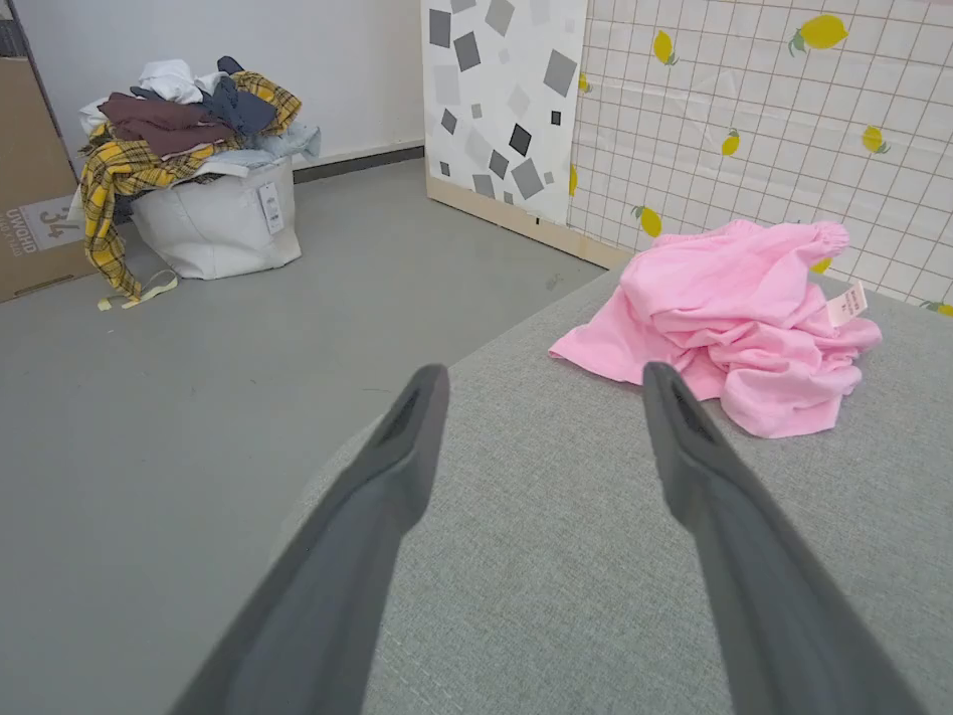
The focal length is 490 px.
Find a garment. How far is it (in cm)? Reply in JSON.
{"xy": [713, 310], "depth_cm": 29.6}
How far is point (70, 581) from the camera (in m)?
0.572
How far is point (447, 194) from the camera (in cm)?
153.9
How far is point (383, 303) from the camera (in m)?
1.113
